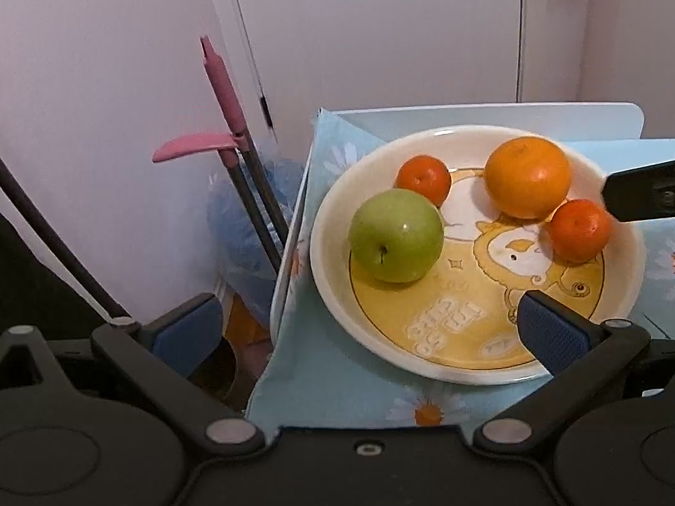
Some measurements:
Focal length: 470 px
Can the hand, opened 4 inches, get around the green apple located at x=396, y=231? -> yes
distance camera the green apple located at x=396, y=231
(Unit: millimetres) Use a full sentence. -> Measured from the camera, the green apple located at x=396, y=231 is 247 millimetres away.
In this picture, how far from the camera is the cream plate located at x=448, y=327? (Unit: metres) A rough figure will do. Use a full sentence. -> The cream plate located at x=448, y=327 is at a depth of 0.25 metres.
